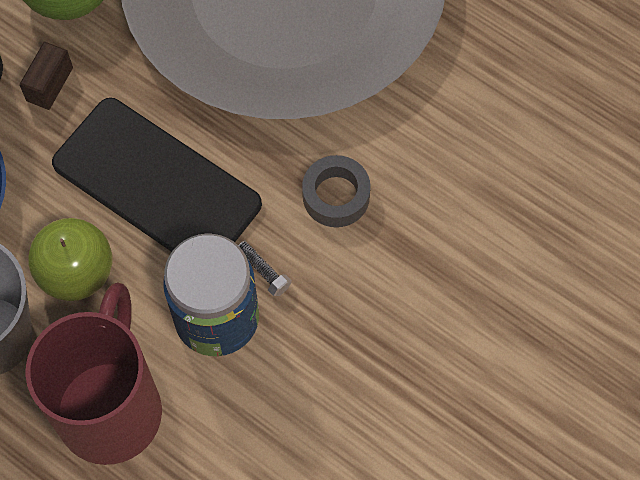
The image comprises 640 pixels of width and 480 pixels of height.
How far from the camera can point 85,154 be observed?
108.8 cm

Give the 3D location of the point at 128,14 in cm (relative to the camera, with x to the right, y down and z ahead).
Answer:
(-14.9, -17.5, 111.4)

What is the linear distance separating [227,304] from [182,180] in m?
0.162

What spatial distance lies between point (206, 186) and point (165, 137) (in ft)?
0.172

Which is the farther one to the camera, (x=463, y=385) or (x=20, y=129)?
(x=20, y=129)

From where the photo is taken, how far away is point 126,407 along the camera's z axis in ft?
2.991

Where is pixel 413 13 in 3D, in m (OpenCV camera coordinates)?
(0.073, -0.178, 1.123)

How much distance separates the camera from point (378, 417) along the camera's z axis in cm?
101.9

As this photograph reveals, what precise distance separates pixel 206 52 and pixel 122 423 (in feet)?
1.080

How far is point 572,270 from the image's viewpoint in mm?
1059

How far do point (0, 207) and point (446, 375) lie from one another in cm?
34.8

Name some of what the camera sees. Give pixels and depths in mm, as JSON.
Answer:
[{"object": "bolt", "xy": [266, 270], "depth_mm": 1048}, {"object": "phone", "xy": [153, 178], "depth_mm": 1080}]

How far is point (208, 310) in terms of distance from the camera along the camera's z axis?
3.113 ft

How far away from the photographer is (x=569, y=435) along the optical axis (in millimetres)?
1013

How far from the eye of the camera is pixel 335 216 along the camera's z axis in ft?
3.464

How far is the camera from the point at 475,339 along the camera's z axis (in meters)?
1.040

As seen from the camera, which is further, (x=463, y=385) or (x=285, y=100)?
(x=285, y=100)
